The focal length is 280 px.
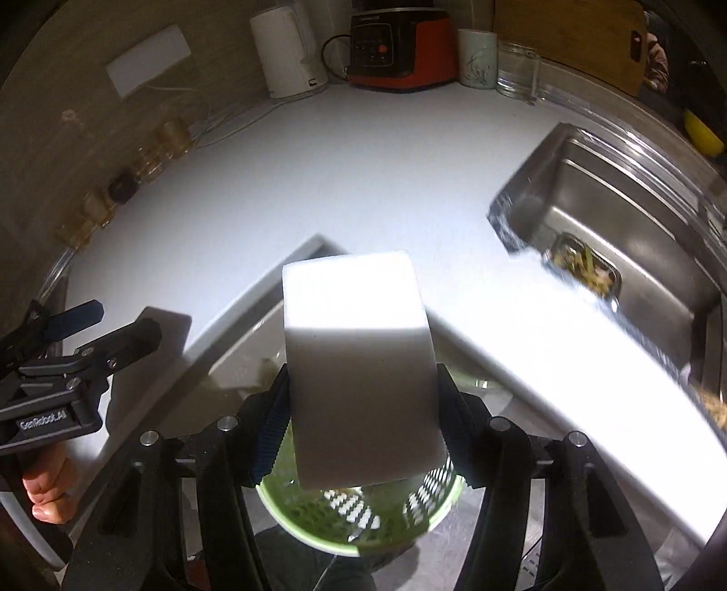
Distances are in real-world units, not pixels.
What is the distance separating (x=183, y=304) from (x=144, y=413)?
11.8cm

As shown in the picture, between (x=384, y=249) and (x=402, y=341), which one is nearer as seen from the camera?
(x=402, y=341)

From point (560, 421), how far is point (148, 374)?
0.34 meters

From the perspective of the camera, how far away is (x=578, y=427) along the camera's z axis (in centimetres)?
12.8

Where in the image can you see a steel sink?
(627,227)

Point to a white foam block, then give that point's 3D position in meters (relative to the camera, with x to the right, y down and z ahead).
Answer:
[359, 359], at (-0.002, 0.024, 0.109)

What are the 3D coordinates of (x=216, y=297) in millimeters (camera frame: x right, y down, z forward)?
(-132, -2, 228)

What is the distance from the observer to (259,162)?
0.35 m

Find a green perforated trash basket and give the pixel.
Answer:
(363, 513)

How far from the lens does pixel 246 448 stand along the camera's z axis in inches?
2.65

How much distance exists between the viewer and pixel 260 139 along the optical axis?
400 mm

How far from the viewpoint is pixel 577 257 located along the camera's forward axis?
41.7 centimetres

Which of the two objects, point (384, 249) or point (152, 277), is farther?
point (152, 277)

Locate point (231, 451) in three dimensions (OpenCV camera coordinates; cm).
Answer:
(-3.8, 4.4, 6.6)

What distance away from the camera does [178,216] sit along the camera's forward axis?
322 millimetres

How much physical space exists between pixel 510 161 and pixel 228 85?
668mm

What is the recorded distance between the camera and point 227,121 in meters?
0.53

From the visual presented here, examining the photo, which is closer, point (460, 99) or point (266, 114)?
point (460, 99)

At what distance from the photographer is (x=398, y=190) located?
10.30 inches

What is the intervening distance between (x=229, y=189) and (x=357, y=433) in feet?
1.15
